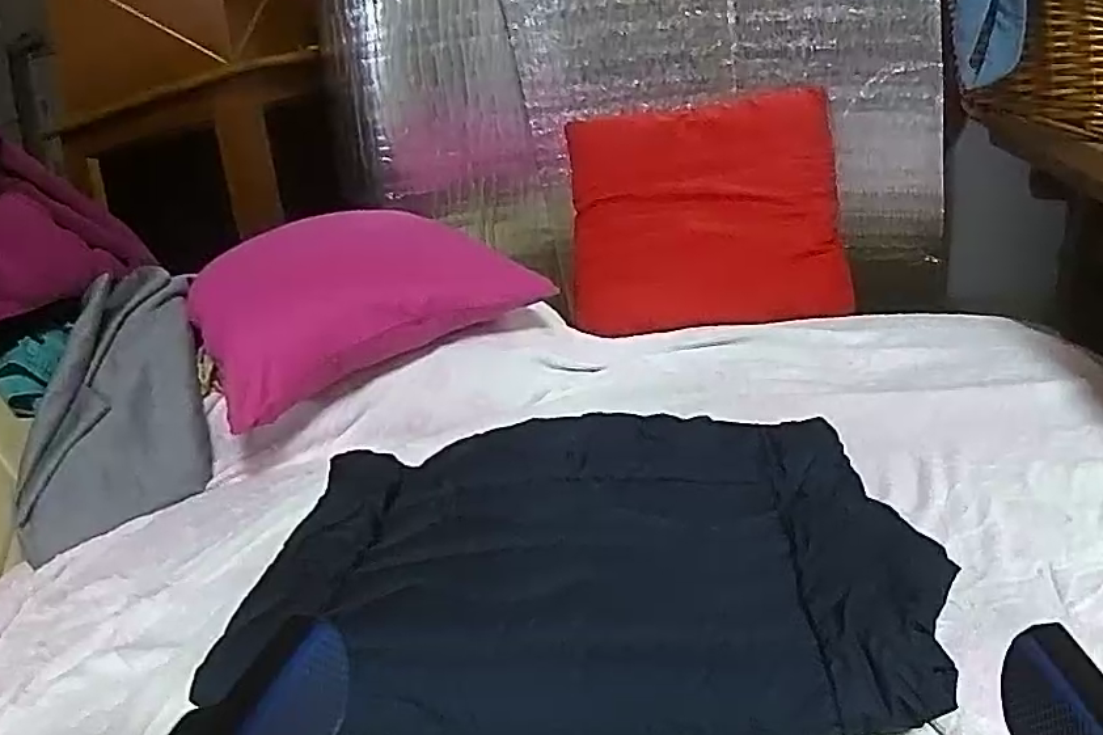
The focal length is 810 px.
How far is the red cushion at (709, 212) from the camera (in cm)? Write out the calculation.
Actual size ≈ 39.4 cm
Endpoints: (573, 226), (839, 199)
Size in the image = sqrt((839 - 573)^2 + (226 - 199)^2) = 267 px
Distance from the camera = focal length * actual size / size in the image = 810 * 39.4 / 267 = 119.5 cm
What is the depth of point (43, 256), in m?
0.777
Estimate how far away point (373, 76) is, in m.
1.209
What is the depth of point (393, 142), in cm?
126.6
